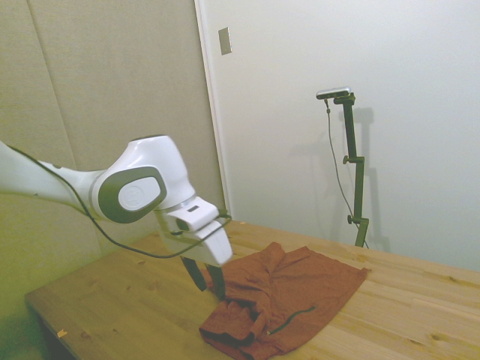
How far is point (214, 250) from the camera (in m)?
0.504
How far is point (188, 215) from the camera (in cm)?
51.2
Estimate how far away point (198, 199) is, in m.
0.557
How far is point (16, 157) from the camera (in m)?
0.444
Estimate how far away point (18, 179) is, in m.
0.450
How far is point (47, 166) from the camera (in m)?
0.490
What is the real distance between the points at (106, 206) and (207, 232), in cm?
16.5
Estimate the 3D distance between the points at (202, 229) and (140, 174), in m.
0.140
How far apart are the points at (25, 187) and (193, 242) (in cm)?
28.7
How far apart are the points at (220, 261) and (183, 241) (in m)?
0.103
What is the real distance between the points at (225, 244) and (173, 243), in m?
0.148
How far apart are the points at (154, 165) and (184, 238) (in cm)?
16.3
